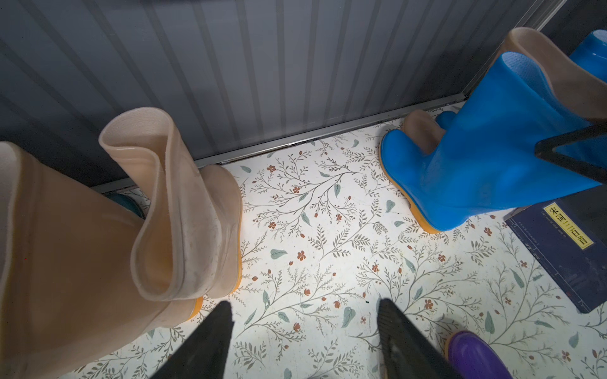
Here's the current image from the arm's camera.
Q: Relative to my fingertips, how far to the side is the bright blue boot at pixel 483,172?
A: right by 254 mm
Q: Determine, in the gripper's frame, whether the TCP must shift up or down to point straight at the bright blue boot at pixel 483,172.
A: down
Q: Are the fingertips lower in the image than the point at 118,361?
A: no
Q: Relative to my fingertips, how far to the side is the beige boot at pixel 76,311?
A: left by 174 mm
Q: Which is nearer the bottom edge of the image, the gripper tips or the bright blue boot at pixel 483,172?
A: the gripper tips
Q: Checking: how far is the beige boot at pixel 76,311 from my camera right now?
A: 162 mm
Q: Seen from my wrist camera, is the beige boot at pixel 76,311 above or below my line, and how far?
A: down by 64 mm
